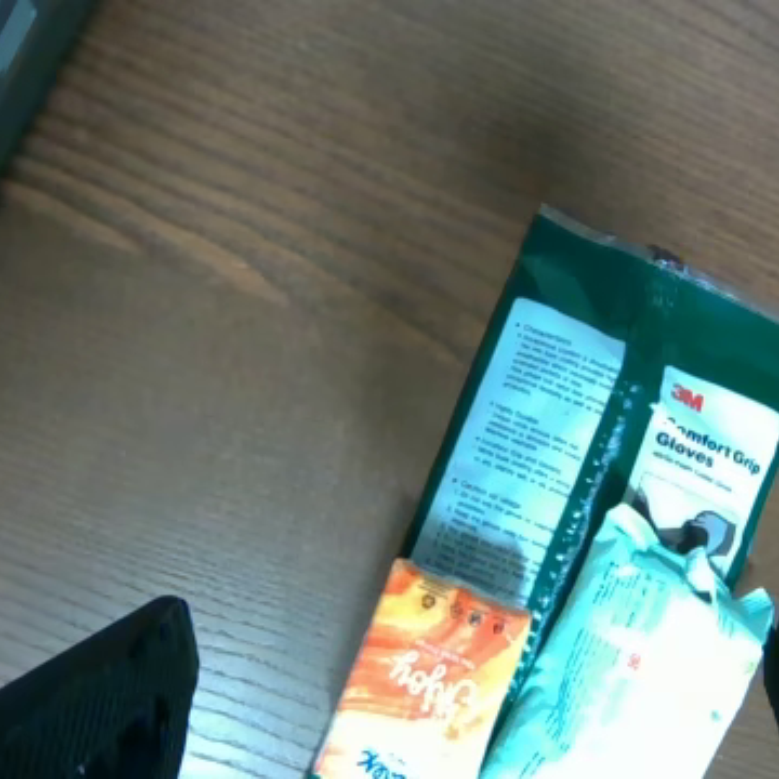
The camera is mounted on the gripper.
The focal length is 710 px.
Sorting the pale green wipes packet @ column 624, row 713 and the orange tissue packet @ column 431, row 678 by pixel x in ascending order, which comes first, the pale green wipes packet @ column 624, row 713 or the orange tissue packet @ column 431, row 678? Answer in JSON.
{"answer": "the orange tissue packet"}

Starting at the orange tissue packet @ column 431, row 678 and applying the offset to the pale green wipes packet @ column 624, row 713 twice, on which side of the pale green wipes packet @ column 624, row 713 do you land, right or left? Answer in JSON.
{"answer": "right"}

